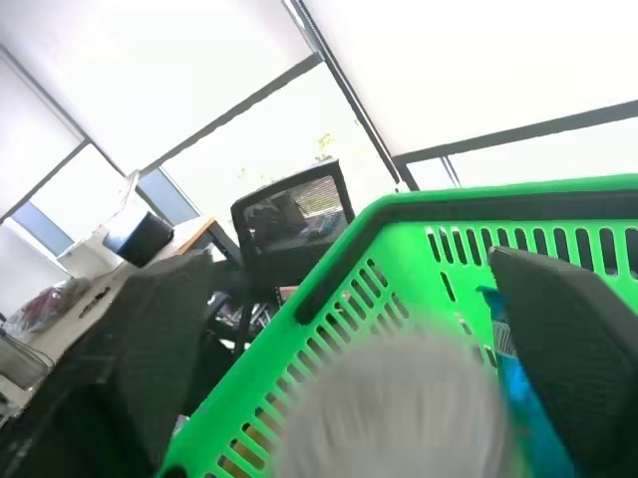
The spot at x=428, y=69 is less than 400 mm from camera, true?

no

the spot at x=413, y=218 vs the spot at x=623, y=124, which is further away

the spot at x=623, y=124

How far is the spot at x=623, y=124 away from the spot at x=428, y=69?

approx. 367 mm

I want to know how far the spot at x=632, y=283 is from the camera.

approx. 215 mm

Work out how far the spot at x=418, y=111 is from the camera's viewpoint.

approx. 909 mm

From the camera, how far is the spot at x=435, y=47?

approx. 769 mm

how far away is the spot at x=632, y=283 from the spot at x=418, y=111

approx. 768 mm

